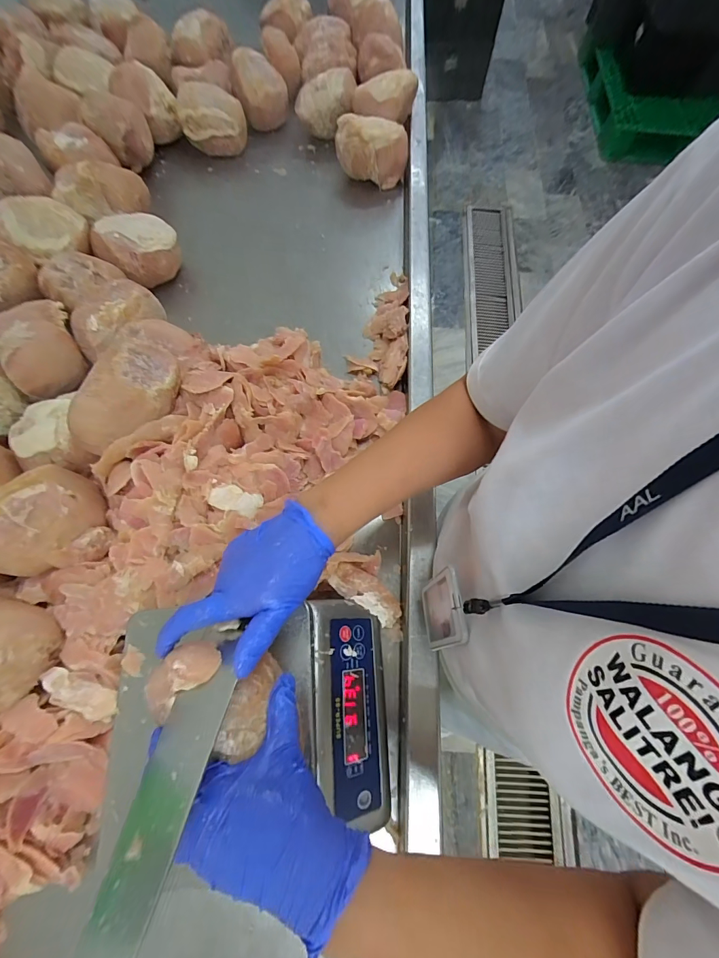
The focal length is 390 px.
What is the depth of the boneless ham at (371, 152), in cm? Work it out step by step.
Opposite edges: (381, 117), (381, 190)
True size: about 14.8 cm
Size in the image = 190 - 117 = 73 px
Depth = focal length * true size / size in the image = 390 * 14.8 / 73 = 79.1 cm
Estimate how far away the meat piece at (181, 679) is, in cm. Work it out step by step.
Opposite edges: (148, 706), (215, 643)
True size: about 6.9 cm
Size in the image = sqrt((215 - 148)^2 + (706 - 643)^2) = 92 px
Depth = focal length * true size / size in the image = 390 * 6.9 / 92 = 29.2 cm
